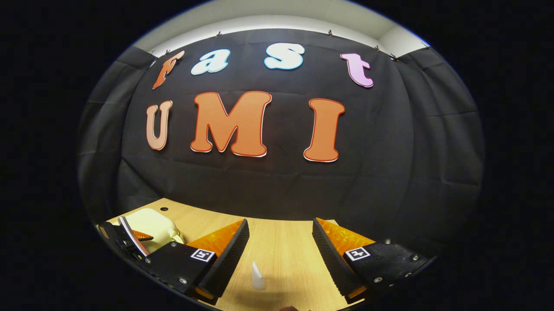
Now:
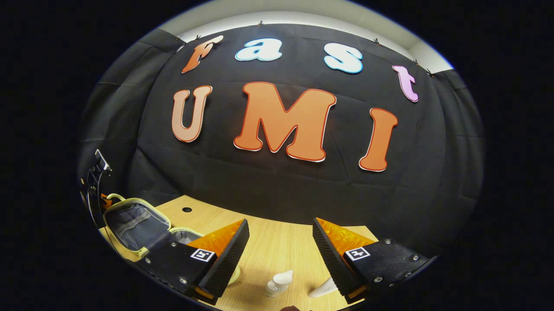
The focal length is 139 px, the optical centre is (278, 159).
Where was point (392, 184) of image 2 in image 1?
[351, 173]
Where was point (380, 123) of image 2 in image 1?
[321, 113]
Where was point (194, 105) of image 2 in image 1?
[161, 117]
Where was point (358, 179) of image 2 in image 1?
[307, 170]
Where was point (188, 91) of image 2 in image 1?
[156, 106]
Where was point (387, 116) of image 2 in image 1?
[330, 105]
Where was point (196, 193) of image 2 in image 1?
[172, 195]
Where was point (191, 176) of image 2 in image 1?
[165, 179]
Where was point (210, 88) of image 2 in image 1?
[171, 102]
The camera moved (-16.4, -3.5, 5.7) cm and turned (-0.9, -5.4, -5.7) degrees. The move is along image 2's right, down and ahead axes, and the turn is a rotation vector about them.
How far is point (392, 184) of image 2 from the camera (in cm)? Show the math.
Same point in image 1: (351, 173)
Lens distortion: too large to triangulate
Depth: about 48.6 cm
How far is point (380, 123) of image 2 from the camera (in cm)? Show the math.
Same point in image 1: (321, 113)
Lens distortion: too large to triangulate
Depth: about 44.7 cm
